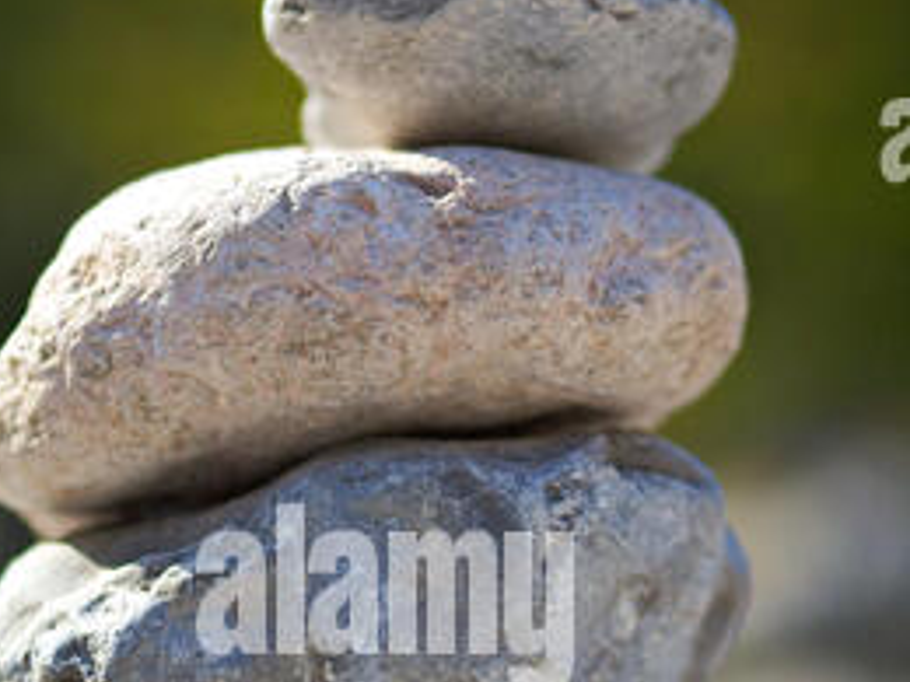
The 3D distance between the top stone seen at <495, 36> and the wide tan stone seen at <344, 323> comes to 3 inches.
